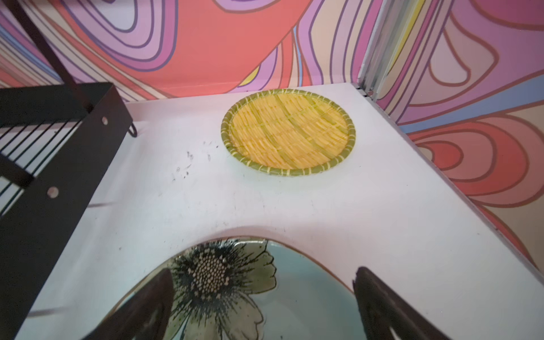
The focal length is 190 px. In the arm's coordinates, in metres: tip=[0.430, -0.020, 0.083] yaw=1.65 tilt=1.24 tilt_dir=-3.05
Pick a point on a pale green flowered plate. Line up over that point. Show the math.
Pale green flowered plate: pixel (293, 293)
Going straight down, the gripper lands at: (261, 308)
Gap right in the picture ≈ 0.025 m
Gap up in the picture ≈ 0.008 m
Picture right, in the arm's axes = (cos(yaw), sin(yaw)) = (cos(1.65), sin(1.65)) = (-0.079, 0.997)
Picture up, in the arm's axes = (-sin(yaw), cos(yaw)) = (-0.997, -0.079)
Move = gap right * picture right + gap up * picture up = 0.025 * (-0.079, 0.997) + 0.008 * (-0.997, -0.079) = (-0.010, 0.024) m
New position = tip + move = (0.430, -0.020) + (-0.010, 0.024) = (0.420, 0.004) m
Length of the move = sqrt((-0.010)^2 + 0.024^2) = 0.026 m
Lined up before moving (within 0.02 m)? 0.026 >= 0.02, so no
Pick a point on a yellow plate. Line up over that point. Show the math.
Yellow plate: pixel (288, 132)
Going straight down, the gripper lands at: (261, 308)
Gap right in the picture ≈ 0.041 m
Gap up in the picture ≈ 0.201 m
Picture right, in the arm's axes = (cos(yaw), sin(yaw)) = (cos(1.65), sin(1.65)) = (-0.079, 0.997)
Picture up, in the arm's axes = (-sin(yaw), cos(yaw)) = (-0.997, -0.079)
Move = gap right * picture right + gap up * picture up = 0.041 * (-0.079, 0.997) + 0.201 * (-0.997, -0.079) = (-0.204, 0.025) m
New position = tip + move = (0.430, -0.020) + (-0.204, 0.025) = (0.226, 0.005) m
Length of the move = sqrt((-0.204)^2 + 0.025^2) = 0.206 m
Lined up before moving (within 0.02 m)? 0.206 >= 0.02, so no
